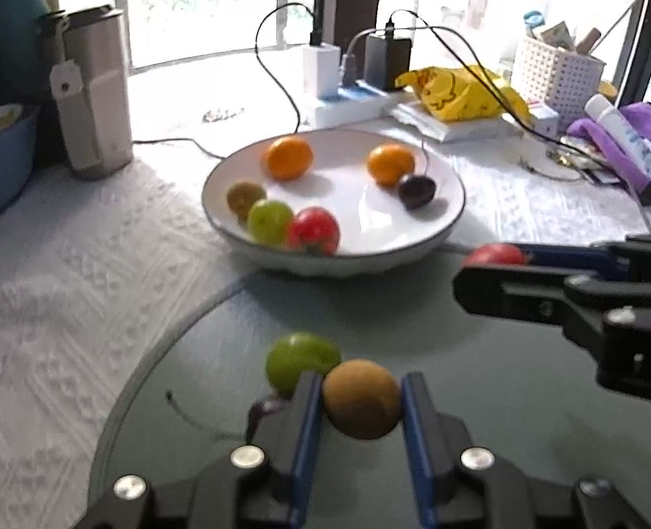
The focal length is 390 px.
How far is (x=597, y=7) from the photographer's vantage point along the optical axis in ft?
3.254

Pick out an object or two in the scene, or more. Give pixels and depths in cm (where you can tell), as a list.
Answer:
- brown kiwi (362, 399): 10.8 cm
- white basket (557, 76): 38.4 cm
- green fruit (298, 361)
- round grey mat (522, 450): 14.8 cm
- dark plum (263, 412)

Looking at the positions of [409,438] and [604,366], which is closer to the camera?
[604,366]

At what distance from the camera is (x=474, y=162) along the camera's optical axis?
1.166 feet

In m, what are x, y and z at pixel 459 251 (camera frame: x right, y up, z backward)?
(0.090, 0.010, -0.253)

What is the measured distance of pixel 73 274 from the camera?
232mm

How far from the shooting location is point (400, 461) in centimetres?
14.9

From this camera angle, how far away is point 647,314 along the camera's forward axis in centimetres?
6.9

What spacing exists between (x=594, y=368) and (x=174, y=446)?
22.4cm

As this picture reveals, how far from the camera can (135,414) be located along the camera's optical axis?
0.530 ft

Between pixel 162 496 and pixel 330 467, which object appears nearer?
pixel 162 496

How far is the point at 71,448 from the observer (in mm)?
145

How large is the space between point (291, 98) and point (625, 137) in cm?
37.4

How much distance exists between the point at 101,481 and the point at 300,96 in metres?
0.405

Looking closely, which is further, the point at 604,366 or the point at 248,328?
the point at 248,328

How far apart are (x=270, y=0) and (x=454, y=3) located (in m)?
1.004

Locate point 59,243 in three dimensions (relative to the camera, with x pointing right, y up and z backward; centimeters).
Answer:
(-21.1, 2.0, -25.7)

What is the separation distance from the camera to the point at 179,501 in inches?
2.72
